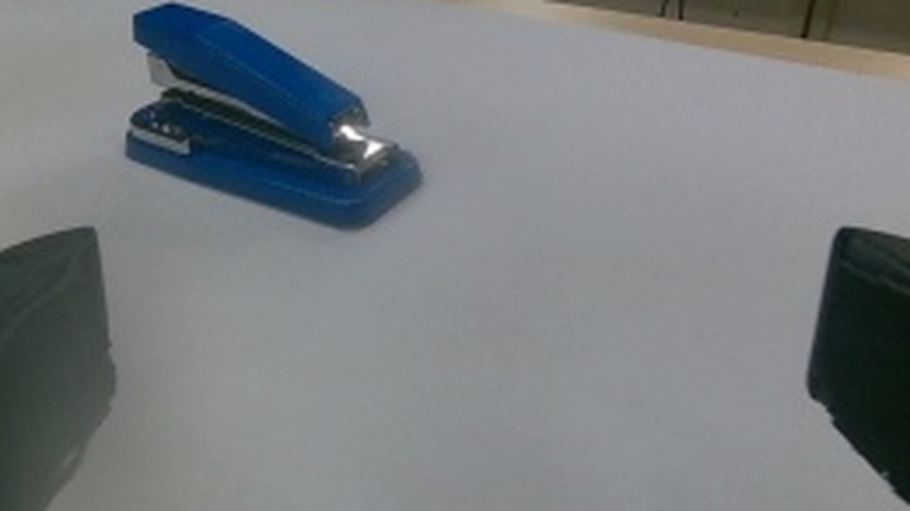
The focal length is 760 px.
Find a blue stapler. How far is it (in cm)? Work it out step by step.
Position in the image: (250, 127)
Edges: (244, 194), (290, 58)
Size in the image = sqrt((290 - 244)^2 + (194 - 58)^2) = 144 px
True size ≈ 5.6 cm
Depth = focal length * true size / size in the image = 760 * 5.6 / 144 = 29.6 cm
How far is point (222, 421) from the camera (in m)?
0.20
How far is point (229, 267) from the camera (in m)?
0.26
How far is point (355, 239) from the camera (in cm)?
27.3
